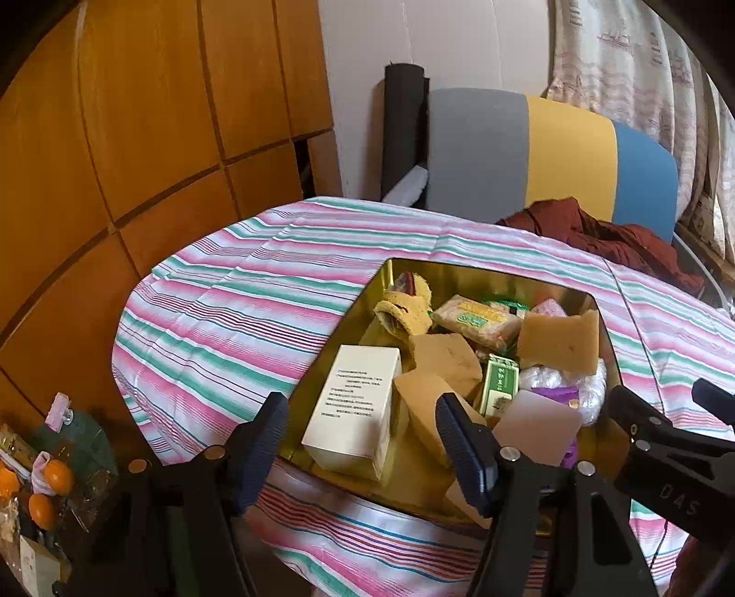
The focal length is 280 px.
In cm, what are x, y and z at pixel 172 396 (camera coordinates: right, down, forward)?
(-22.3, 9.0, 27.3)

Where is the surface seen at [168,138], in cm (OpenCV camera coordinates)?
(-46.0, -43.6, 45.1)

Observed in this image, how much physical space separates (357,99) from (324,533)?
1.50 meters

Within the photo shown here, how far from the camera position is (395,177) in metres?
1.06

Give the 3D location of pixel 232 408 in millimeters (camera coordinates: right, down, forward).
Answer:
(-132, 90, 260)

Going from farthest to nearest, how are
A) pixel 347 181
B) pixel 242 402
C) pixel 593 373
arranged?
pixel 347 181, pixel 242 402, pixel 593 373

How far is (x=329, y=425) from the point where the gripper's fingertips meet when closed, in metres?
0.07

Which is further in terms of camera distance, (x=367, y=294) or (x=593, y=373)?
(x=367, y=294)

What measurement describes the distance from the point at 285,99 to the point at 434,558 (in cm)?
123.6

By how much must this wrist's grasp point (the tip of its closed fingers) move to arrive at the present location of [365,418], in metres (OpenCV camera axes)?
(0.003, 0.031, 0.052)

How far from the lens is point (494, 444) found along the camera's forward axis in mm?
74

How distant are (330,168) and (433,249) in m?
1.04

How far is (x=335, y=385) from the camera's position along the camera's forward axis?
208 millimetres

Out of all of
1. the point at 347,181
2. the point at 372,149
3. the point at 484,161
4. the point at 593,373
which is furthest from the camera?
the point at 347,181

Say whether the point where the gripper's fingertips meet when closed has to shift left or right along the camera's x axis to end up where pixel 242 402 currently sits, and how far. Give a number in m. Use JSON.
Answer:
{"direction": "left", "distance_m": 0.122}

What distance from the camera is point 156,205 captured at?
1.614ft

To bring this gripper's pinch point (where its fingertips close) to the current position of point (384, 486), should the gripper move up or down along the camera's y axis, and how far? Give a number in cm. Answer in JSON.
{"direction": "down", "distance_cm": 9.5}

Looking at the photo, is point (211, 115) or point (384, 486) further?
point (211, 115)

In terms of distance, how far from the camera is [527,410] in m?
0.16

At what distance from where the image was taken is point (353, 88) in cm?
100.2

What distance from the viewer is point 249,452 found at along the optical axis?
2.87 inches

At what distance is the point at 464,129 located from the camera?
799 millimetres

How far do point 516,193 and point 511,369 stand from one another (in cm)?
89.9

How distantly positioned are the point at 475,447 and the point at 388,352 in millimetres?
152

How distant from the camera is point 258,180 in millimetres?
812

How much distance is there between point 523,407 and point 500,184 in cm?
95.5

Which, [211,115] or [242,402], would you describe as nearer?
[242,402]
